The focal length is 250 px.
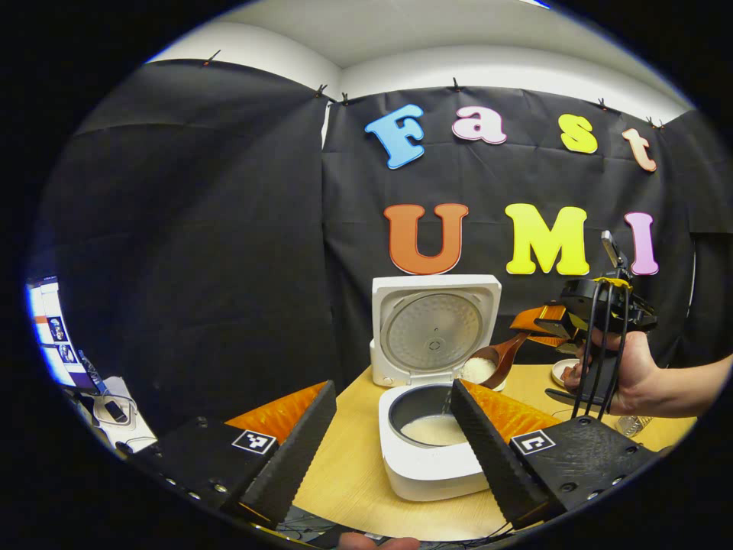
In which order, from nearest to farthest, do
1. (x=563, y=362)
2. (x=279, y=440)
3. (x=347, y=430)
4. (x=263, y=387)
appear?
(x=279, y=440), (x=347, y=430), (x=563, y=362), (x=263, y=387)

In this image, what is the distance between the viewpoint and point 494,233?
0.76 meters

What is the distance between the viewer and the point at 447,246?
0.82m

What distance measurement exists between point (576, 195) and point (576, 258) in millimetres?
277

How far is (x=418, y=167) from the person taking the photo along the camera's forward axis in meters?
0.83

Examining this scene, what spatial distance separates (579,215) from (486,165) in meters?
0.41

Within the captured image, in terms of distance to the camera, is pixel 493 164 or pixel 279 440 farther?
pixel 493 164

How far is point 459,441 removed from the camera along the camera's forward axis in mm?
332

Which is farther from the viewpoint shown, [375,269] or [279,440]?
[375,269]

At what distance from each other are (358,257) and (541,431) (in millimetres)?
892

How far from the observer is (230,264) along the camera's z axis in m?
0.68

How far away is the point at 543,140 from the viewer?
618 millimetres

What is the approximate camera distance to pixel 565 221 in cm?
64.2

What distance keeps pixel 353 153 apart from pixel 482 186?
0.54 m

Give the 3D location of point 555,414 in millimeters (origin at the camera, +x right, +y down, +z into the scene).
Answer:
(434, 385, 355)

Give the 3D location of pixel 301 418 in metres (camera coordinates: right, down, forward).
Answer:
(-0.034, 0.077, 0.096)

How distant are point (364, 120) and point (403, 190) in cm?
44.1

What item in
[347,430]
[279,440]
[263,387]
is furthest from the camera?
[263,387]

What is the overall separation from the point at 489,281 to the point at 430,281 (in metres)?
0.11

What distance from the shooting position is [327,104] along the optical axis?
0.91m

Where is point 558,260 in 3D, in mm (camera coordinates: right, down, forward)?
(674, -62, 667)

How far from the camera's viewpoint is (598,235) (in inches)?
22.95

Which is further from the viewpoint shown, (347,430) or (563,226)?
(563,226)
